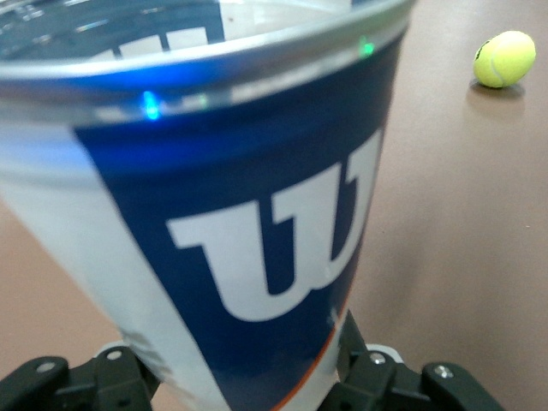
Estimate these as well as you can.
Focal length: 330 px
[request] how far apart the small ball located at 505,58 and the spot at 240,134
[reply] 0.491 m.
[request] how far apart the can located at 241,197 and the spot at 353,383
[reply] 0.067 m.
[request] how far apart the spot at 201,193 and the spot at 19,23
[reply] 0.133 m.
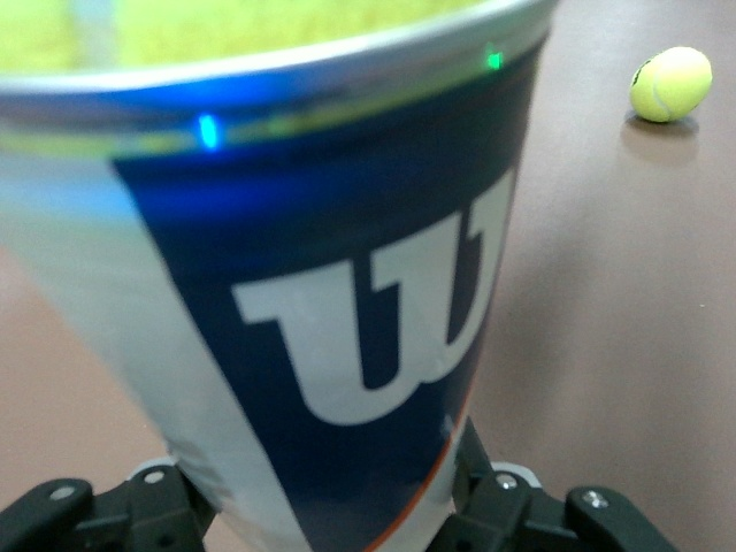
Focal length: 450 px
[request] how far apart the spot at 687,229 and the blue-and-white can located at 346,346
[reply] 0.365 m.
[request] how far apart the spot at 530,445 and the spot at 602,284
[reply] 0.134 m.
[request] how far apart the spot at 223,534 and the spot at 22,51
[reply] 0.196 m.
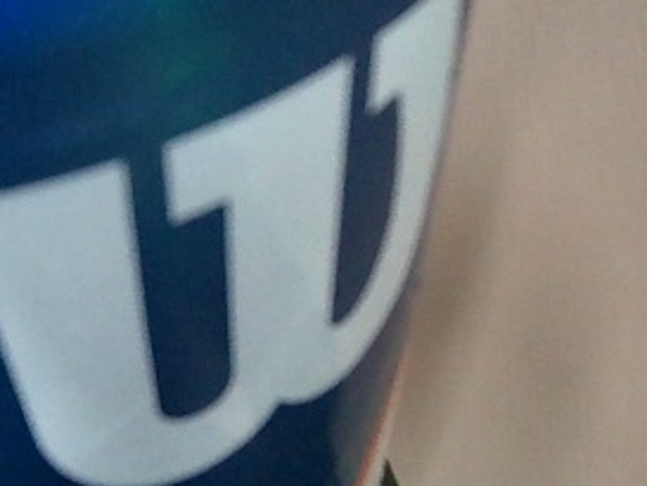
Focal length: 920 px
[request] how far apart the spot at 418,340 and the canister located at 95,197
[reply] 0.209 m.
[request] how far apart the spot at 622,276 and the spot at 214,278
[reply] 0.203 m.
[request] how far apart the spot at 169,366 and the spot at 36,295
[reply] 0.014 m.
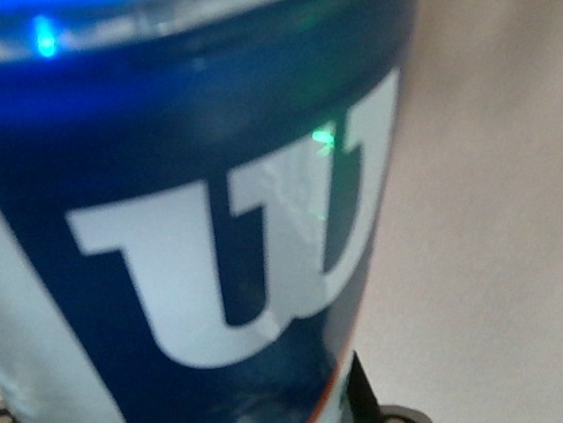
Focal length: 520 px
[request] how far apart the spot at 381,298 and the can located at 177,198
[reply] 0.141 m.
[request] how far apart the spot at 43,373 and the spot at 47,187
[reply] 0.039 m.
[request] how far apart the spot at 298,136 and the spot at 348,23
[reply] 0.038 m.
